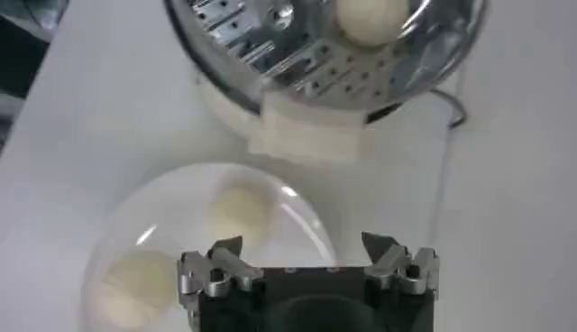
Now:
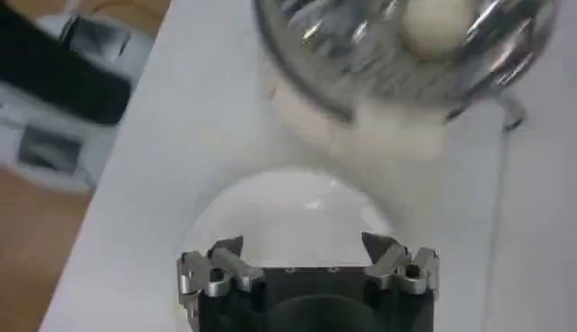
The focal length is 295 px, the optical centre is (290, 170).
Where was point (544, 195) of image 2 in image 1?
[483, 194]
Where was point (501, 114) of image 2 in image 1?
[448, 109]
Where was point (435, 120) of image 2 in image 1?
[353, 123]
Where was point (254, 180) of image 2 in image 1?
[178, 174]
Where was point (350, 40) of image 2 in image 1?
[274, 24]
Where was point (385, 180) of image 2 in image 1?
[324, 176]
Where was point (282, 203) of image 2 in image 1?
[210, 199]
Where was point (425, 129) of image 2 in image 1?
[340, 131]
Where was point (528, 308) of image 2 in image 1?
[457, 304]
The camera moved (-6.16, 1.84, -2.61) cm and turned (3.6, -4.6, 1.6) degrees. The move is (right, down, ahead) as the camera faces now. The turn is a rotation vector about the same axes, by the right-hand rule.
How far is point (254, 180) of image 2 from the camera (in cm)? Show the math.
In image 1: (178, 174)
Lens distortion: small
Without the rotation = (178, 174) rotated by (-3.6, 4.6, -1.6) degrees = (204, 195)
Disparity in x = 204 - 254 = -50 px
Pixels from centre = 204 - 290 = -86 px
Depth = (focal length * move right - pixels from centre * move ahead) / disparity = (295 * (-6.16) - (-86) * (-2.61)) / (-50) = (-1817.2 - 224.46) / (-50) = -2041.66 / (-50) = 40.8 cm
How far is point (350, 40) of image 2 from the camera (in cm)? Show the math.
In image 1: (274, 24)
Lens distortion: small
Without the rotation = (274, 24) rotated by (-3.6, 4.6, -1.6) degrees = (294, 47)
Disparity in x = 294 - 350 = -56 px
Pixels from centre = 294 - 290 = 4 px
Depth = (focal length * move right - pixels from centre * move ahead) / disparity = (295 * (-6.16) - 4 * (-2.61)) / (-56) = (-1817.2 - (-10.44)) / (-56) = -1806.76 / (-56) = 32.3 cm
